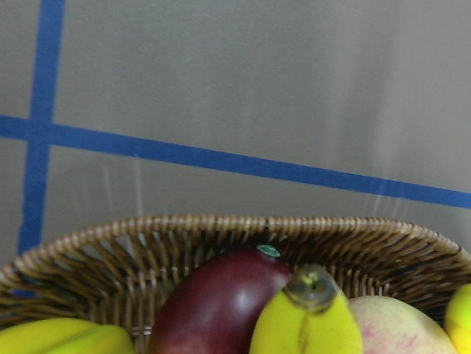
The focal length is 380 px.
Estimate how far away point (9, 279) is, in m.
0.157
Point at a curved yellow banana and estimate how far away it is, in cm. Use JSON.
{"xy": [305, 346], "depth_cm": 12.7}
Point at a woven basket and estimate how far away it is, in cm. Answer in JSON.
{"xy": [111, 272], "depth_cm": 18.7}
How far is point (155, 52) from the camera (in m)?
0.194
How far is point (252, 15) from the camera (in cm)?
20.2
